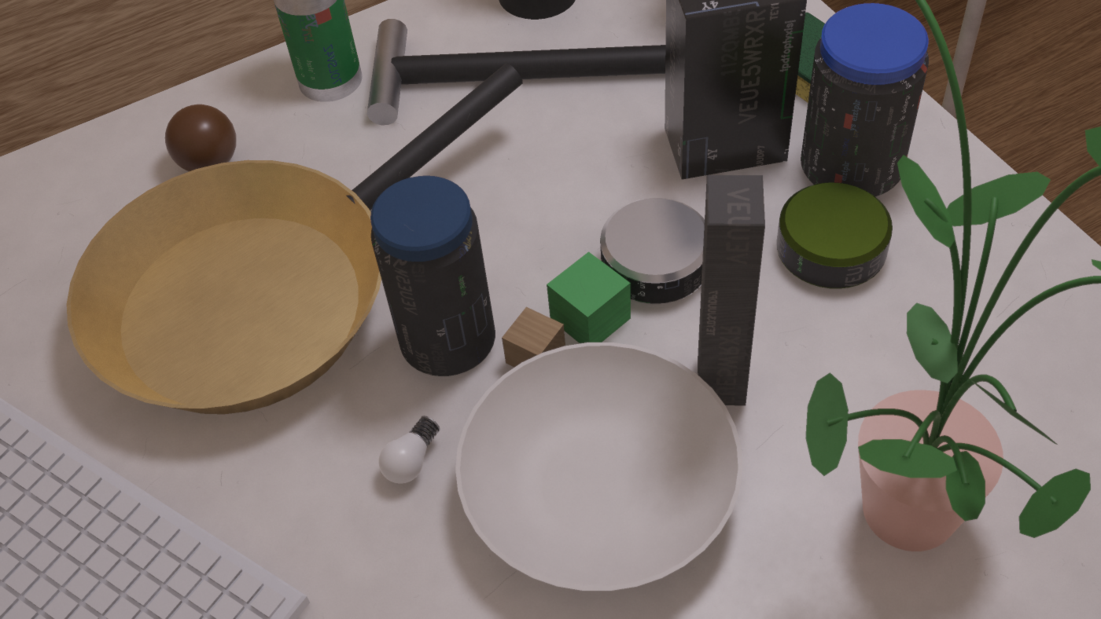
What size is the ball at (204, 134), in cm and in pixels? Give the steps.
Real span ≈ 5.7 cm
Opposite edges: (165, 144), (233, 127)
Span in pixels = √((233 - 165)² + (144 - 127)²) = 70 px
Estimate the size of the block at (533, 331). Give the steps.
Real span ≈ 4.3 cm
Opposite edges: (503, 344), (557, 321)
Span in pixels = √((557 - 503)² + (344 - 321)²) = 59 px
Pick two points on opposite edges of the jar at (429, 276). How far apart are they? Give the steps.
Real span ≈ 7.0 cm
Opposite edges: (383, 284), (485, 267)
Span in pixels = √((485 - 383)² + (284 - 267)²) = 103 px
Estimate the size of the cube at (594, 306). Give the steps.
Real span ≈ 5.9 cm
Opposite edges: (565, 270), (614, 331)
Span in pixels = √((614 - 565)² + (331 - 270)²) = 78 px
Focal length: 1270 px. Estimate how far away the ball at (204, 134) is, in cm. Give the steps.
Depth = focal length × real span / span in pixels = 1270 × 5.7 / 70 = 103.4 cm
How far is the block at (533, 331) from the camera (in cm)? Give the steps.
Depth = focal length × real span / span in pixels = 1270 × 4.3 / 59 = 92.6 cm
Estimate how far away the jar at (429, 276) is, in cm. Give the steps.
Depth = focal length × real span / span in pixels = 1270 × 7.0 / 103 = 86.3 cm
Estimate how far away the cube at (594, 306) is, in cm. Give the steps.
Depth = focal length × real span / span in pixels = 1270 × 5.9 / 78 = 96.1 cm
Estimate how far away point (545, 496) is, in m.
0.874
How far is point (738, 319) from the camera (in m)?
0.831
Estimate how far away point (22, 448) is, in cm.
91.0
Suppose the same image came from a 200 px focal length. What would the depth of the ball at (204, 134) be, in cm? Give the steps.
Depth = focal length × real span / span in pixels = 200 × 5.7 / 70 = 16.3 cm
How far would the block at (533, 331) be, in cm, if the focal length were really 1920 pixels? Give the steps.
Depth = focal length × real span / span in pixels = 1920 × 4.3 / 59 = 139.9 cm
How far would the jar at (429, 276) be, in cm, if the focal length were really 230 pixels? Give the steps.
Depth = focal length × real span / span in pixels = 230 × 7.0 / 103 = 15.6 cm
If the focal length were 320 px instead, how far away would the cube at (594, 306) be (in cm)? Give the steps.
Depth = focal length × real span / span in pixels = 320 × 5.9 / 78 = 24.2 cm
